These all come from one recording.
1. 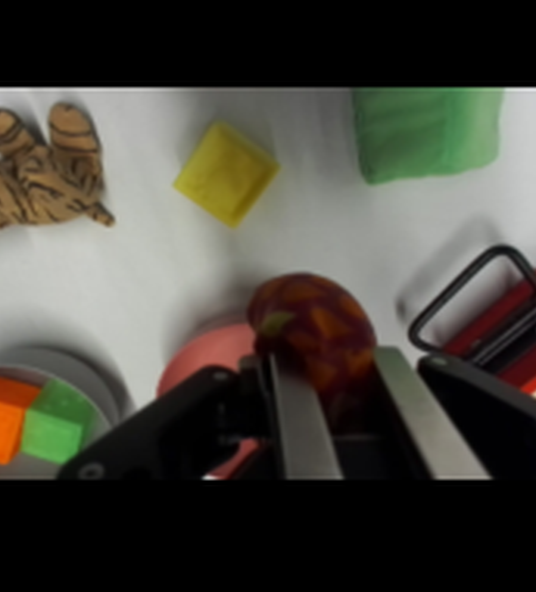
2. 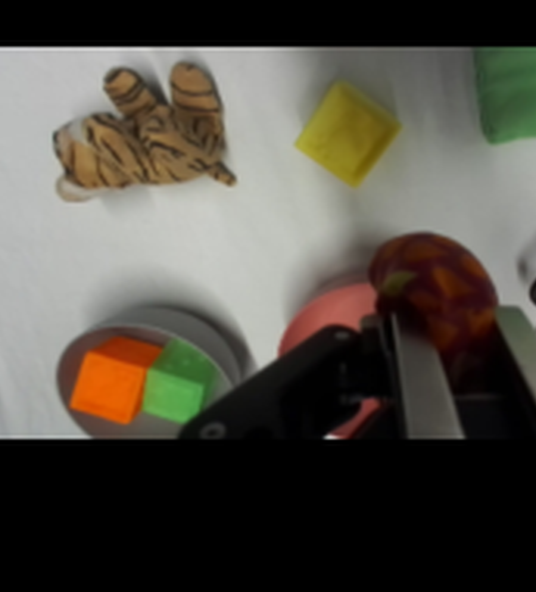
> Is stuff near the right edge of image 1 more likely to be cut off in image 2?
yes
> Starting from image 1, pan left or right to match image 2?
left
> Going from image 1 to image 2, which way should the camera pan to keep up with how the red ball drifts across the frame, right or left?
right
